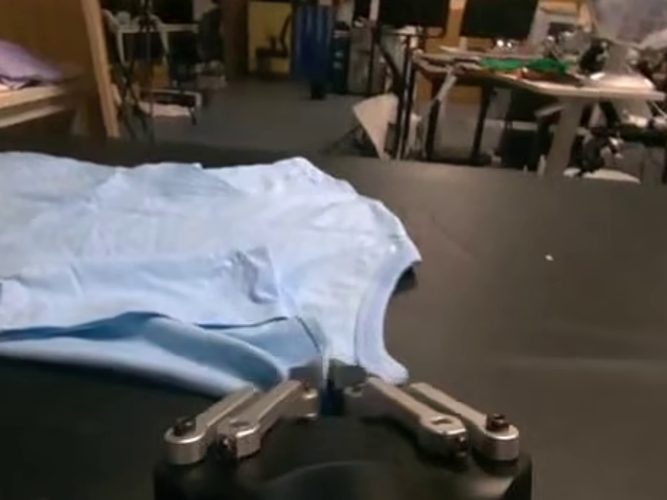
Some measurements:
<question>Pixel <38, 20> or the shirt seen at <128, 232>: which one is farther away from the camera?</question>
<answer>pixel <38, 20></answer>
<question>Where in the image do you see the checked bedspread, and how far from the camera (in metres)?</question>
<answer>no checked bedspread visible</answer>
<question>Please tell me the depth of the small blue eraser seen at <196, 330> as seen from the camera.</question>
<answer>no small blue eraser in this image</answer>
